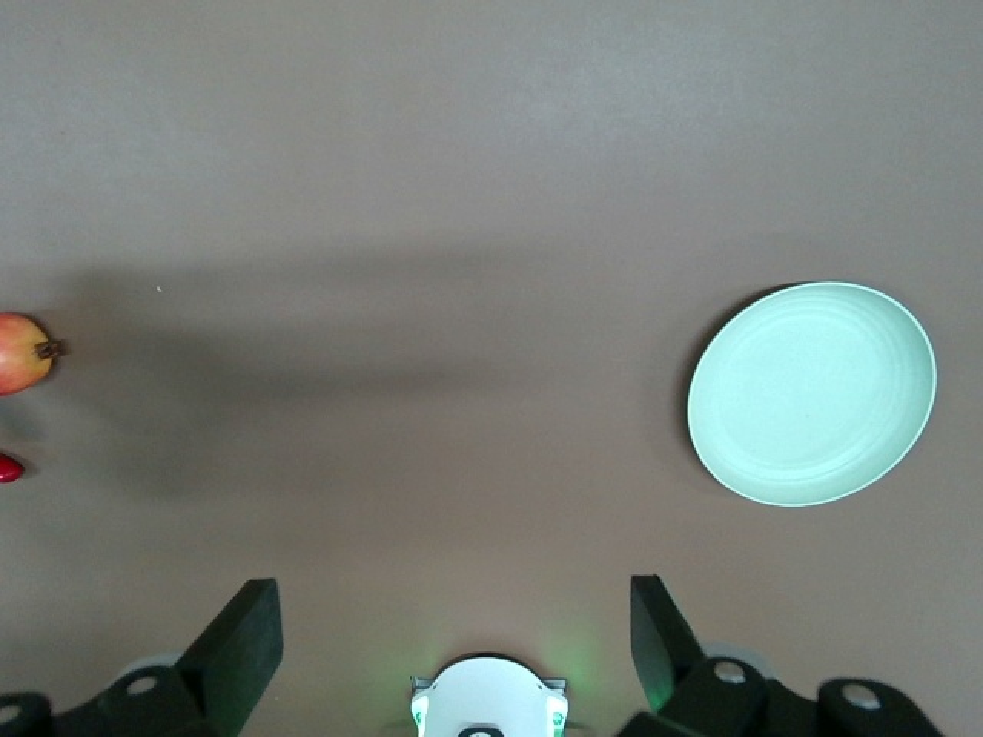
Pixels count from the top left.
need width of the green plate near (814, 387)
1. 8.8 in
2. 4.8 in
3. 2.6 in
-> 1
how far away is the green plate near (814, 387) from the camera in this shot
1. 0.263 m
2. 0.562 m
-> 2
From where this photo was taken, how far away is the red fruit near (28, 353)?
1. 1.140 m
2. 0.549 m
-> 2
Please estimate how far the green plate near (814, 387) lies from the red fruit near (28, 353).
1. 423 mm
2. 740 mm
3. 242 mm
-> 2
